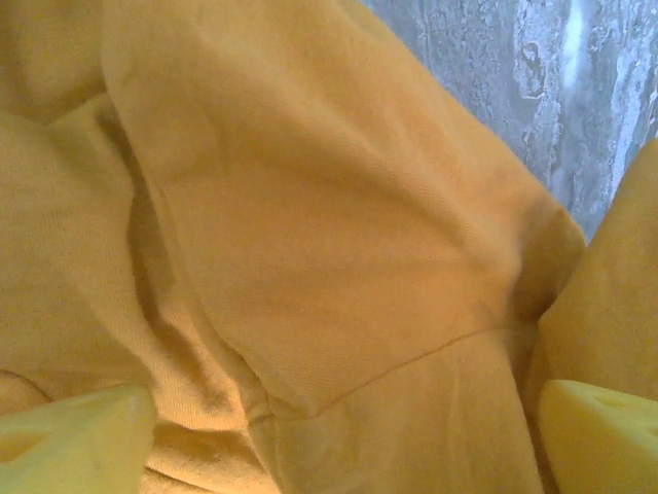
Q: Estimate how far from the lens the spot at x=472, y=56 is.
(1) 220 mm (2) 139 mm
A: (2) 139 mm
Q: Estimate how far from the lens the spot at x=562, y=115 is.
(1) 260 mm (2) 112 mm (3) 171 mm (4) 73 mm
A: (3) 171 mm
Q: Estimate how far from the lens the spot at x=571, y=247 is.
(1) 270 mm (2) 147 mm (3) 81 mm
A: (2) 147 mm
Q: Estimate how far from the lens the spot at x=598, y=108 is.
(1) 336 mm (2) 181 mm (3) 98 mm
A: (2) 181 mm
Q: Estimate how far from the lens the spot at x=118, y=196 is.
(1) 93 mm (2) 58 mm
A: (1) 93 mm
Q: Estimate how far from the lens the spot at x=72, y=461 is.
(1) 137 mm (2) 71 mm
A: (2) 71 mm
